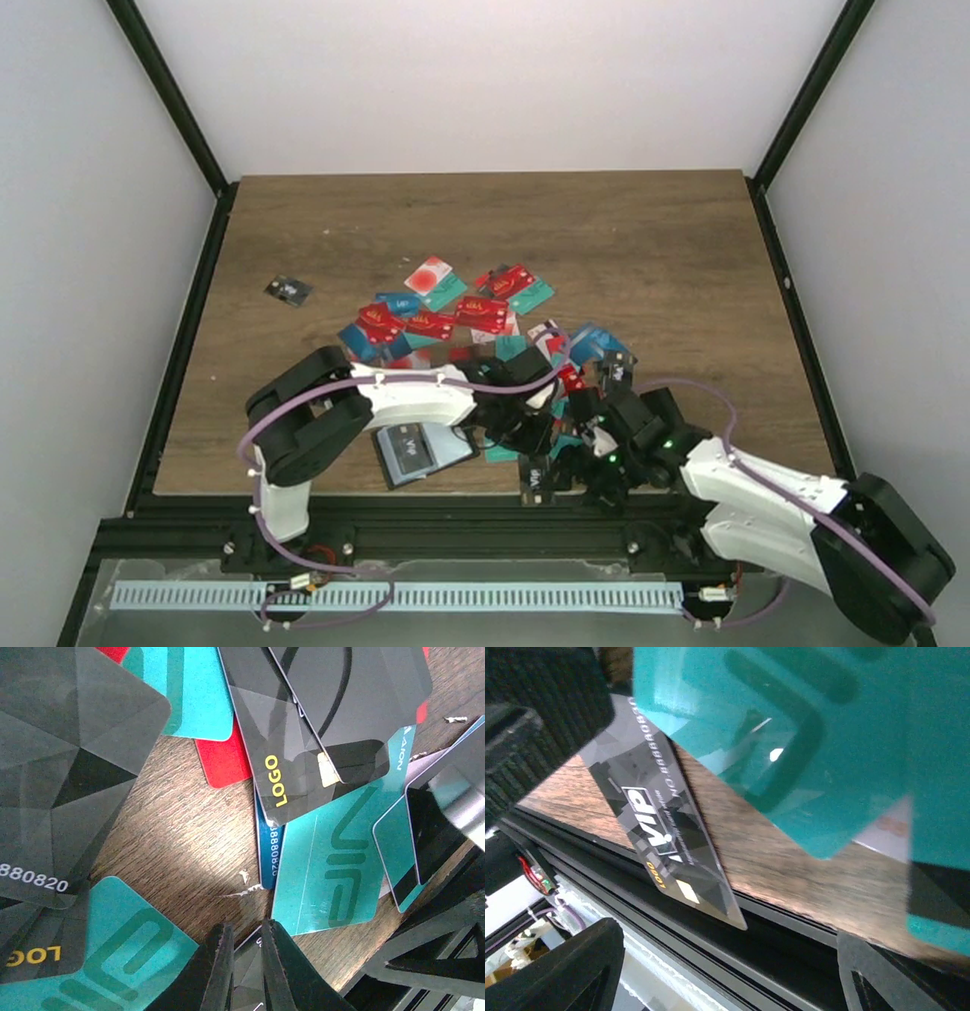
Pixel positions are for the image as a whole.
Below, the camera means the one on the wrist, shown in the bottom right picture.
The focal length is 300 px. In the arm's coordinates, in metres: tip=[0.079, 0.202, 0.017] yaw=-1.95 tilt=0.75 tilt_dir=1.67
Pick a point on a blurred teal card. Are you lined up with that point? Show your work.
Blurred teal card: pixel (803, 730)
Where the gripper would land if it went straight down: (747, 916)
Gap right in the image ≈ 0.010 m
Gap up in the image ≈ 0.071 m
Image right, in the arm's axes = (cos(yaw), sin(yaw)) = (cos(-1.95), sin(-1.95)) = (-0.370, -0.929)
Image up, in the arm's axes = (-sin(yaw), cos(yaw)) = (0.929, -0.370)
Move = gap right × image right + gap up × image up = 0.010 × (-0.370, -0.929) + 0.071 × (0.929, -0.370) = (0.062, -0.036) m
New position = tip + move = (0.079, 0.202) + (0.062, -0.036) = (0.141, 0.166) m
Distance to move = √(0.062² + (-0.036)²) = 0.072 m
Lined up (within 0.02 m)? 0.072 ≥ 0.02, so no
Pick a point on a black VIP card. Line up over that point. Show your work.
Black VIP card: pixel (663, 844)
Where the gripper would land if it went straight down: (747, 916)
Gap right in the image ≈ -0.037 m
Gap up in the image ≈ 0.013 m
Image right, in the arm's axes = (cos(yaw), sin(yaw)) = (cos(-1.95), sin(-1.95)) = (-0.370, -0.929)
Image up, in the arm's axes = (-sin(yaw), cos(yaw)) = (0.929, -0.370)
Move = gap right × image right + gap up × image up = -0.037 × (-0.370, -0.929) + 0.013 × (0.929, -0.370) = (0.026, 0.030) m
New position = tip + move = (0.079, 0.202) + (0.026, 0.030) = (0.105, 0.232) m
Distance to move = √(0.026² + 0.030²) = 0.040 m
Lined up already (within 0.02 m)? 0.040 ≥ 0.02, so no
